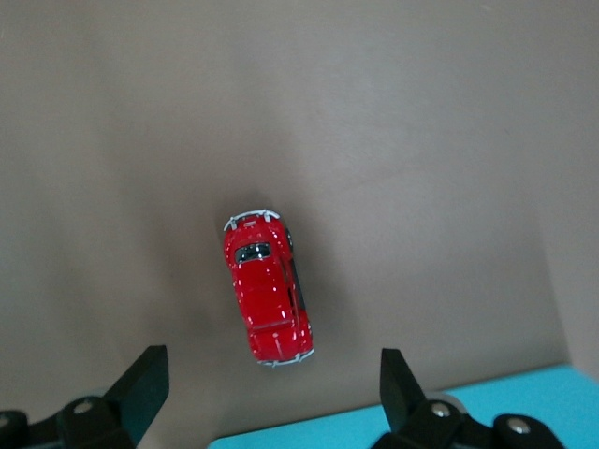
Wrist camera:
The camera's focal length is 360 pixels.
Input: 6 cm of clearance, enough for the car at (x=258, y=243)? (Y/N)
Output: Y.
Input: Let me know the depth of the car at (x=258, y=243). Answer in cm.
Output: 23.8 cm.
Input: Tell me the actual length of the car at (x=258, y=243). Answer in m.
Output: 0.111 m.
